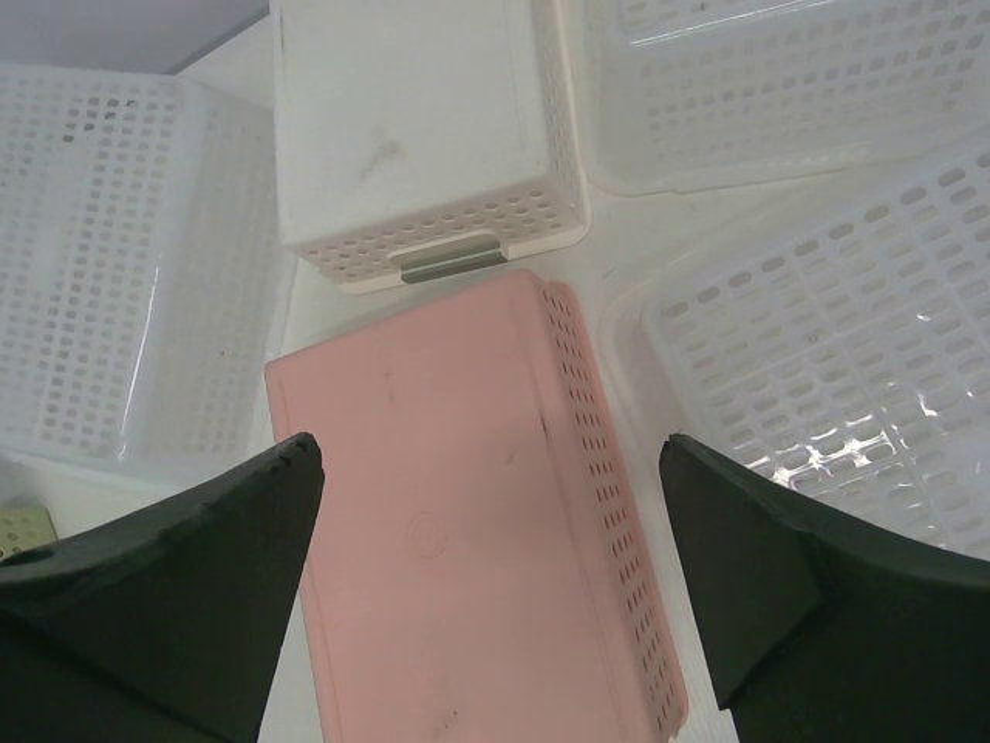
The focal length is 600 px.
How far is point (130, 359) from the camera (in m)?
0.44
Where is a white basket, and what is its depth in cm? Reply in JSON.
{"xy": [146, 270], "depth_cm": 44.1}
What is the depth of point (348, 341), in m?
0.37
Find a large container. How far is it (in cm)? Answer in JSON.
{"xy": [483, 602], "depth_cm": 32.1}
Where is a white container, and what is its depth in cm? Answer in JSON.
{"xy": [427, 155], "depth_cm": 36.9}
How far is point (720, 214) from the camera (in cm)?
38.7
